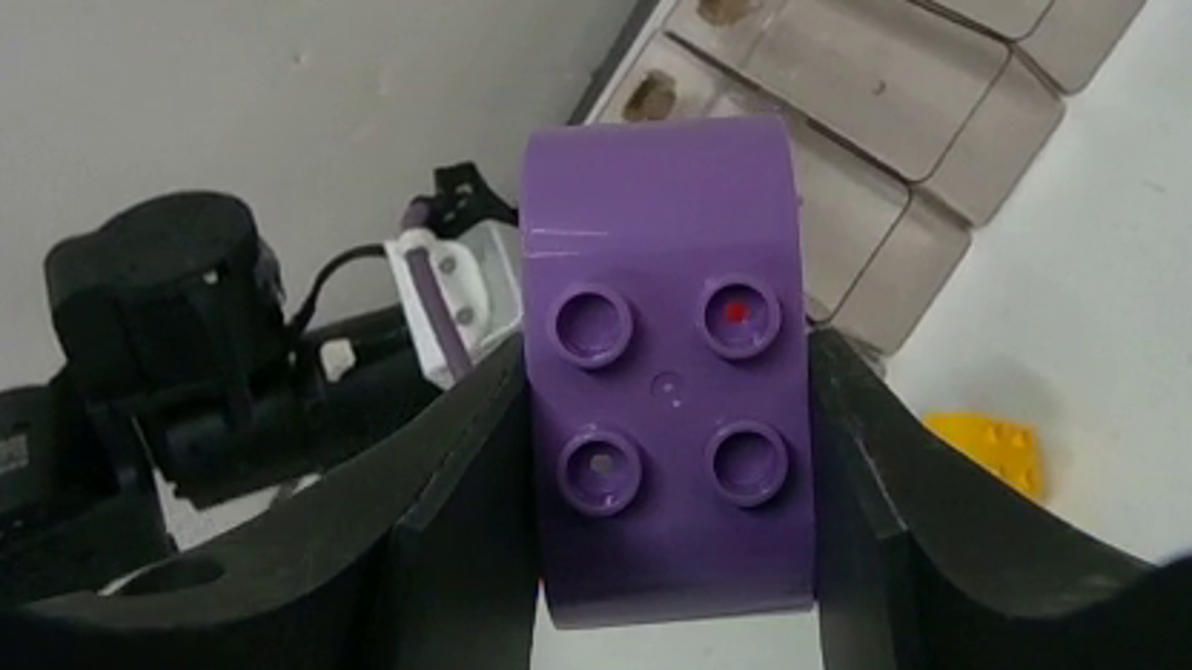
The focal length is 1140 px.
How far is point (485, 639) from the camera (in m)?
0.105
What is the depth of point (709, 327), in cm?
12.8
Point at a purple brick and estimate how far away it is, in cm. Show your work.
Pixel: (663, 345)
Edges: (650, 126), (686, 620)
Apparent size = √((686 − 650)² + (620 − 126)²) = 495 px
Physical size ≈ 5.8 cm
Distance = focal length × physical size / apparent size = 1140 × 5.8 / 495 = 13.4 cm
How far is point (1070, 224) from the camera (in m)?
0.528
